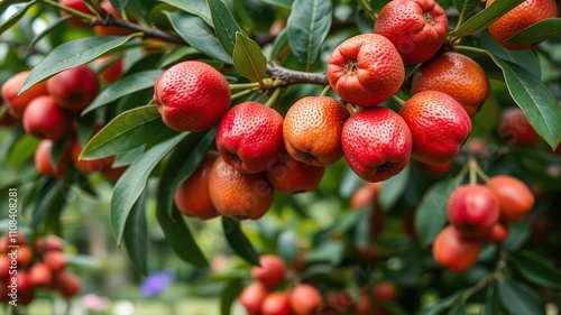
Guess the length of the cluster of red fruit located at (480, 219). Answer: 7.9 cm.
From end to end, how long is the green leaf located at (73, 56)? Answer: 7.6 cm.
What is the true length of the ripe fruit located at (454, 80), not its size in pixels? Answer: 3.9 cm.
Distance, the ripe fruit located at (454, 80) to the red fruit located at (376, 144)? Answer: 6.5 cm.
